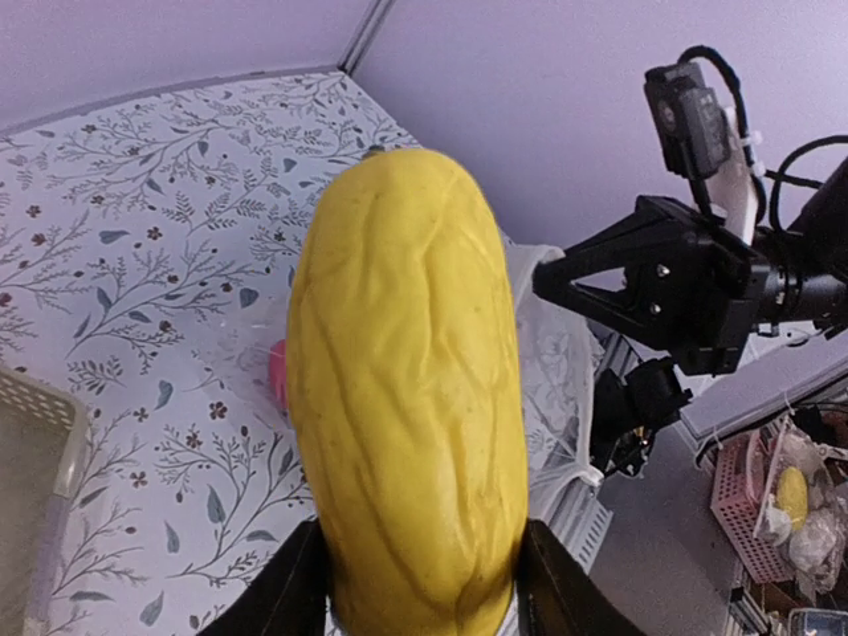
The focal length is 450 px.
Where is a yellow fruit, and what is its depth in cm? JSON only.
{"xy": [402, 350], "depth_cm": 7.2}
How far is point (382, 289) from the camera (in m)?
0.07
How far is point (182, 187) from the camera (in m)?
0.46
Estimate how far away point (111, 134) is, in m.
0.44
